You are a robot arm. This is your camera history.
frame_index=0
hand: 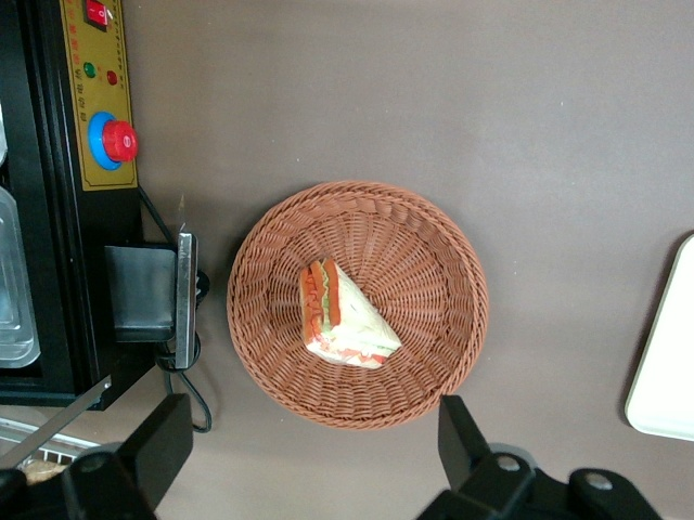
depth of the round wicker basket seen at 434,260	49.6 centimeters
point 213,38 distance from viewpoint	46.9 centimeters
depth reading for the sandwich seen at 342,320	39.8 centimeters
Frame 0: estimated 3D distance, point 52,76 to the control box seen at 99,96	6.9 centimeters
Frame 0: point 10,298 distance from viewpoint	42.1 centimeters
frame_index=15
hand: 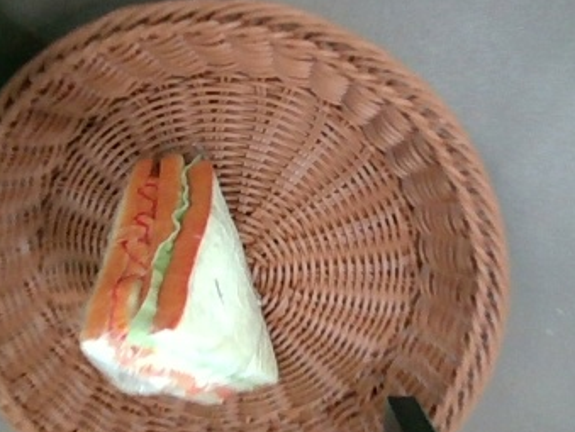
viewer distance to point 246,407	40.3 centimeters
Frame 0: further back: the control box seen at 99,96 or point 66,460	point 66,460
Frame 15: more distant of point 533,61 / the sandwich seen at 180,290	point 533,61
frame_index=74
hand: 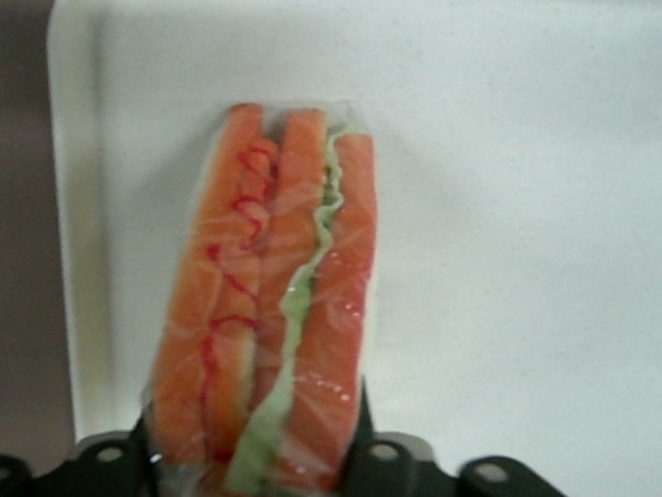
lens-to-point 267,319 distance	12.9 centimeters
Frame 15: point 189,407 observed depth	41.0 centimeters
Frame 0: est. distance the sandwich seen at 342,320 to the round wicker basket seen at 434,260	15.6 centimeters
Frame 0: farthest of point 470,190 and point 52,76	point 470,190
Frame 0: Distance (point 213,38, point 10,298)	34.8 centimeters
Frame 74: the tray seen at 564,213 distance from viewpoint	21.9 centimeters
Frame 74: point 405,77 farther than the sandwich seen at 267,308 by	6.4 centimeters
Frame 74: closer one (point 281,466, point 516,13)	point 281,466
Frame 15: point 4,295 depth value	36.5 centimeters
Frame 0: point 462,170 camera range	48.4 centimeters
